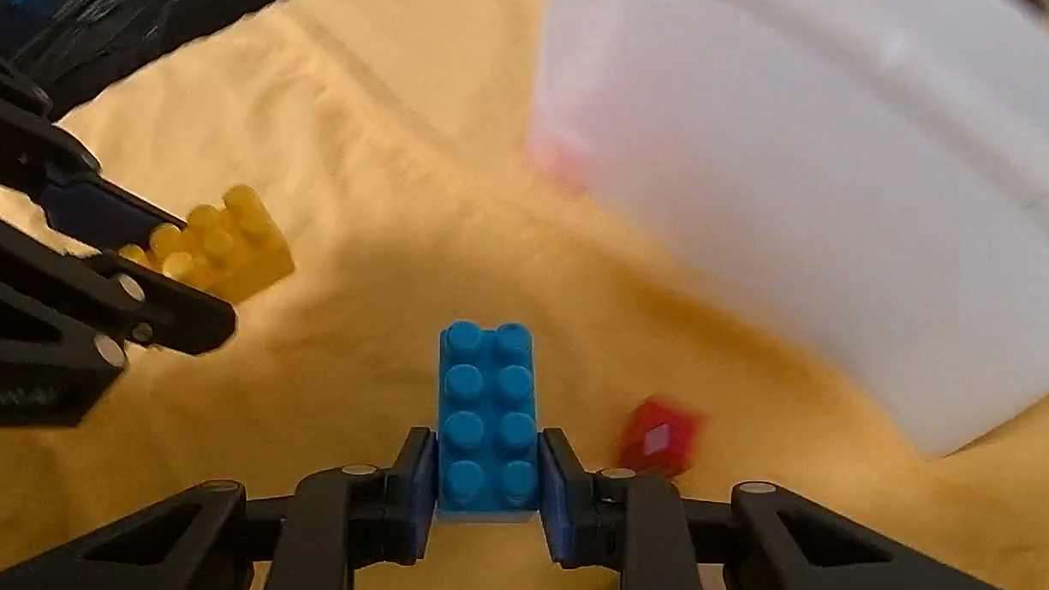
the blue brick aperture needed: 2.1 centimetres
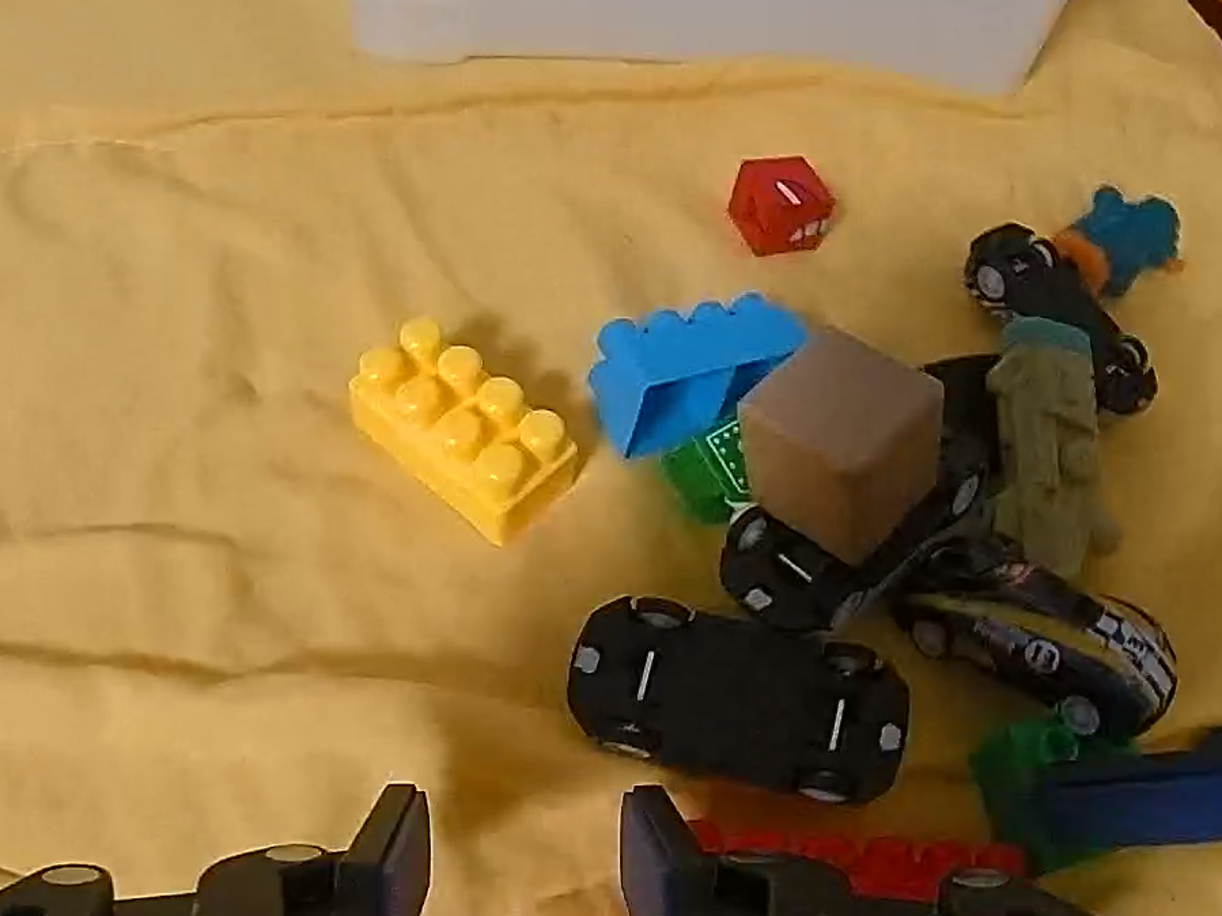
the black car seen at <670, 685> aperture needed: 3.0 centimetres
